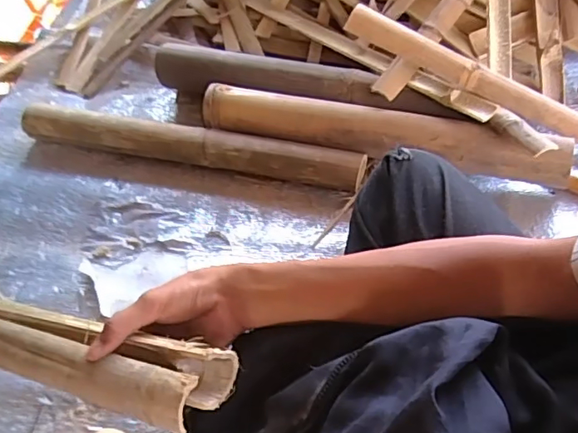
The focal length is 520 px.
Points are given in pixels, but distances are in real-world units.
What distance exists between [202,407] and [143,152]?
18.74 inches

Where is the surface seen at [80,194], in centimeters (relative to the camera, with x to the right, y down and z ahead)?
(-28.5, -2.9, 80.1)

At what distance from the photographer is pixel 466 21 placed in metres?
0.83

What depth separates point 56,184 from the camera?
817 mm

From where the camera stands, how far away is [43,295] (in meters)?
0.71

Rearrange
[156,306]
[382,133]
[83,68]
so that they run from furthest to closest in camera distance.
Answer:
[83,68] > [382,133] > [156,306]

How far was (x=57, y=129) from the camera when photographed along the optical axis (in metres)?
0.85

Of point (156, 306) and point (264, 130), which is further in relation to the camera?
point (264, 130)

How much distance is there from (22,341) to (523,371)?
44.0 cm

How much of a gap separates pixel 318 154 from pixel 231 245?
172 millimetres

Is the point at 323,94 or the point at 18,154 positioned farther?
the point at 18,154

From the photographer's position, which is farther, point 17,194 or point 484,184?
point 17,194

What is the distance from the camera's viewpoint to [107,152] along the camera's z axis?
2.815ft

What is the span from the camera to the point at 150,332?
1.595ft

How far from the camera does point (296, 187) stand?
30.05 inches

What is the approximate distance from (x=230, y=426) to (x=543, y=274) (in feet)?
0.95

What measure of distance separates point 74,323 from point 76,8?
84.6cm

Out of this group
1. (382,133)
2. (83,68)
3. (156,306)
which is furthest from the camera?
(83,68)

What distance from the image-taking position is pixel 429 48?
692 mm

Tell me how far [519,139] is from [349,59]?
31.3cm

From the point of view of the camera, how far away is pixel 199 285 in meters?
0.49

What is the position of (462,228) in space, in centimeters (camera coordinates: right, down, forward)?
(17.3, 1.2, 49.5)

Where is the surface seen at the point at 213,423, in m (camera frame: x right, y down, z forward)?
(-0.062, 0.181, 0.467)
